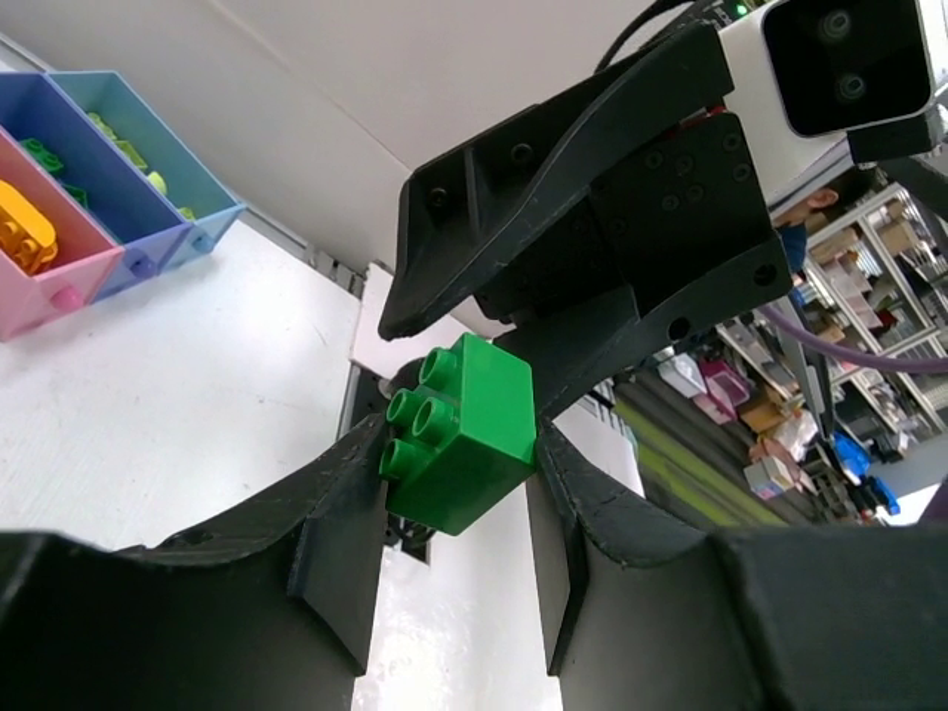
the pink bin seen at (51,295) range from camera (centimeters): 40
left/right shift for the pink bin seen at (51,295) (centimeters; use signs: + is left): +29
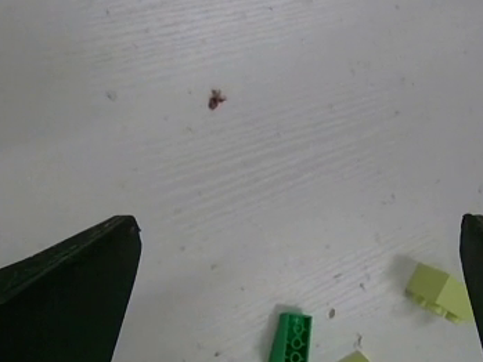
the small pale yellow-green brick seen at (433,290) range from camera (centimeters): 32
left/right shift for the small pale yellow-green brick seen at (433,290) (centimeters; use signs: + is left): -8
